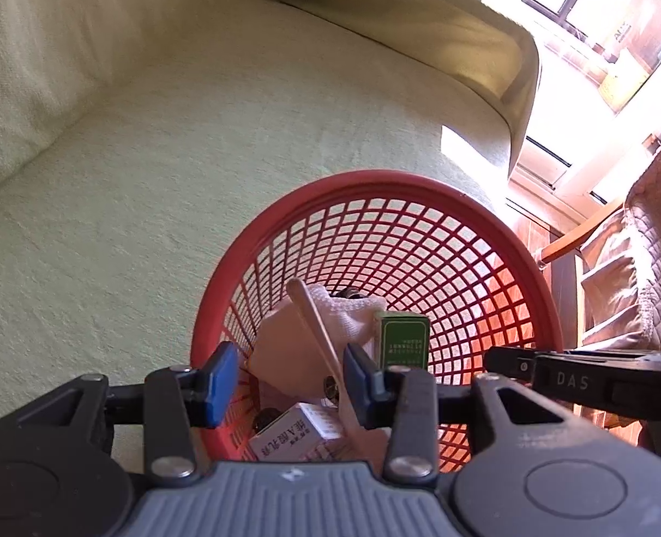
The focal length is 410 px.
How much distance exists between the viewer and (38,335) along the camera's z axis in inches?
12.06

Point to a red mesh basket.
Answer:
[412, 190]

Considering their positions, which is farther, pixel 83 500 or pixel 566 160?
pixel 566 160

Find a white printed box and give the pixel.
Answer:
[292,433]

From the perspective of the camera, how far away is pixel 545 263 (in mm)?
1050

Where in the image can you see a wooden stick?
(316,329)

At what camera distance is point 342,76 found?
532 mm

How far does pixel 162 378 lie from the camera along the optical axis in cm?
9.3

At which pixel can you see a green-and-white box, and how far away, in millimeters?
[402, 343], 241 millimeters

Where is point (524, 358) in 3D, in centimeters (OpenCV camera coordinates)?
(10.9, 5.1, 20.5)

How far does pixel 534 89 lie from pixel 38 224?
0.785 meters

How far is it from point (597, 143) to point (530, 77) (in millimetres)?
634

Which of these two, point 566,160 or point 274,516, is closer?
point 274,516

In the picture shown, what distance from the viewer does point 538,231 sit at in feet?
3.643

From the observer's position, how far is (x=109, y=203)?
36.9 centimetres

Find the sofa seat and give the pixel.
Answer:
[85, 234]

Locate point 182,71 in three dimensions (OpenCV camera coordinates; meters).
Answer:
(-0.191, -0.260, 0.464)

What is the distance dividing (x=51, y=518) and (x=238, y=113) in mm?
474

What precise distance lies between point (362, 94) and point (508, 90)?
29.8cm

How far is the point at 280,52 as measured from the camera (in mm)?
531

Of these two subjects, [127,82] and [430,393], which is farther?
[127,82]

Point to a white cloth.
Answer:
[346,315]

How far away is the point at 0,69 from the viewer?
24.2 centimetres
